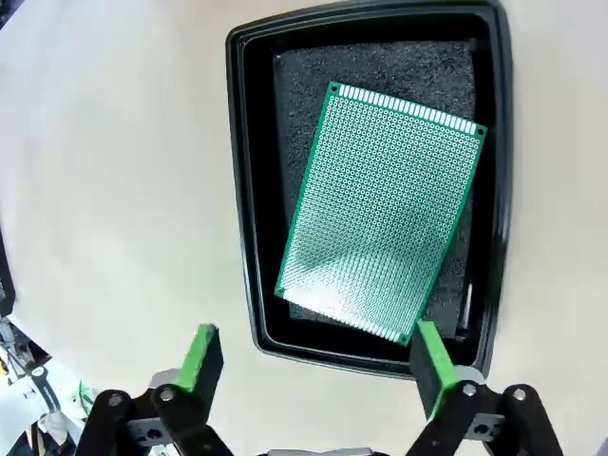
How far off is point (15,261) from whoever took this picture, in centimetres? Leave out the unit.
44.1

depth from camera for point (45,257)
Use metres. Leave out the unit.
0.372

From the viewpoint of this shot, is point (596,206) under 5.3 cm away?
No

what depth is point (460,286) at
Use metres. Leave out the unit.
0.163

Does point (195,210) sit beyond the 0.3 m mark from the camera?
No

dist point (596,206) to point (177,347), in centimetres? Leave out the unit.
33.3

